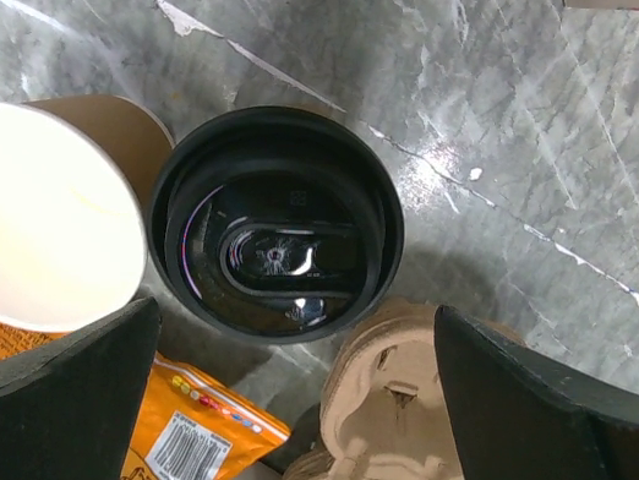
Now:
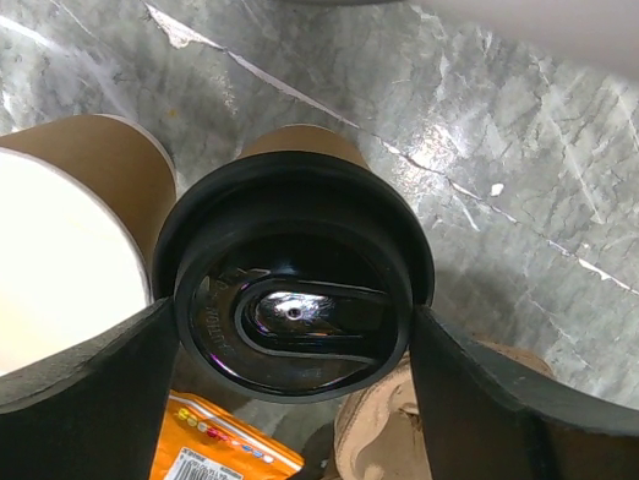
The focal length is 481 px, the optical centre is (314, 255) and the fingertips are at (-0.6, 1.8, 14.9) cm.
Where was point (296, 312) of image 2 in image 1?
[276, 254]
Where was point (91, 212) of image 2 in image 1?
[95, 171]
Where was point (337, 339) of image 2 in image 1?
[315, 279]
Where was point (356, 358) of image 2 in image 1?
[333, 293]
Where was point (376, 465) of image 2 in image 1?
[360, 438]
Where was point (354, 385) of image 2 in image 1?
[331, 324]
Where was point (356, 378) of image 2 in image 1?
[333, 317]
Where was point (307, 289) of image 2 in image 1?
[285, 227]
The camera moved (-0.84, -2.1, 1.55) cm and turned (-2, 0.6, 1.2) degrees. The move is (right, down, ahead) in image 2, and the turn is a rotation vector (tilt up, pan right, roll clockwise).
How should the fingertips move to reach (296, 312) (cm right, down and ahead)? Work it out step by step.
In image 1: (276, 254)
Lens distortion: small
With the camera's turn undone = (276, 254) rotated by (2, -0.6, -1.2) degrees = (271, 238)
Shift in y = 238 - 312 = -74 px
Pixels from centre = 238 - 255 = -17 px
Depth = (focal length * move down - pixels from centre * move ahead) / shift = (481 * (-2.1) - (-17) * 1.55) / (-74) = (-1010.1 - (-26.35)) / (-74) = -983.75 / (-74) = 13.3 cm
Right of the camera = (x - centre x) * depth / focal length = (296 - 314) * 13.3 / 481 = -0.5 cm
Down from the camera = (y - centre y) * depth / focal length = (312 - 255) * 13.3 / 481 = 1.6 cm
From the fingertips = (right, down, depth) - fingertips = (-0.5, 1.6, 13.3) - (-0.6, 1.8, 14.9) = (0.1, -0.2, -1.6) cm
Would closing now pinch that exact spot? maybe
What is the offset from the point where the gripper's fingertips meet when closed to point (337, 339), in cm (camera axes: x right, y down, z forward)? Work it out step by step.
In image 1: (315, 279)
Lens distortion: small
With the camera's turn undone = (315, 279) rotated by (2, -0.6, -1.2) degrees = (310, 262)
Shift in y = 262 - 339 = -77 px
Pixels from centre = 262 - 255 = 7 px
Depth = (focal length * move down - pixels from centre * move ahead) / shift = (481 * (-2.1) - 7 * 1.55) / (-77) = (-1010.1 - 10.85) / (-77) = -1020.95 / (-77) = 13.3 cm
Right of the camera = (x - centre x) * depth / focal length = (337 - 314) * 13.3 / 481 = 0.6 cm
Down from the camera = (y - centre y) * depth / focal length = (339 - 255) * 13.3 / 481 = 2.3 cm
From the fingertips = (right, down, depth) - fingertips = (0.6, 2.3, 13.3) - (-0.6, 1.8, 14.9) = (1.2, 0.5, -1.6) cm
Would closing now pinch that exact spot? yes
